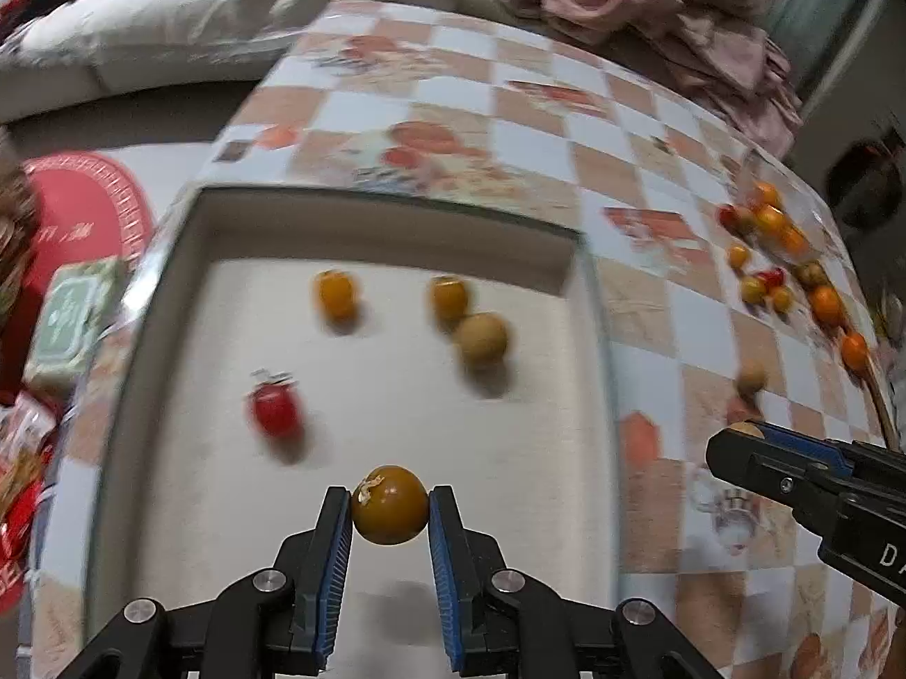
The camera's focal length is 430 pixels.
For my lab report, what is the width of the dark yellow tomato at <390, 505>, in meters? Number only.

0.021

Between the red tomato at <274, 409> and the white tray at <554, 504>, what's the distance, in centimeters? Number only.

13.1

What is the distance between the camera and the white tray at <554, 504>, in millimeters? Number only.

183

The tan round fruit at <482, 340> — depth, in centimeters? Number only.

18.4

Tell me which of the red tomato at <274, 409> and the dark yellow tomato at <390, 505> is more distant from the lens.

red tomato

